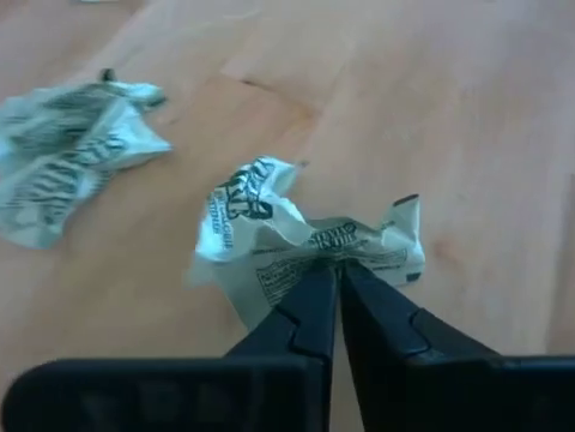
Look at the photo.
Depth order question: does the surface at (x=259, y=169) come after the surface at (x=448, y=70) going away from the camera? No.
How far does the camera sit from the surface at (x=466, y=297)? 10.7 cm.
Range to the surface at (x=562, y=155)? 13.0 cm.
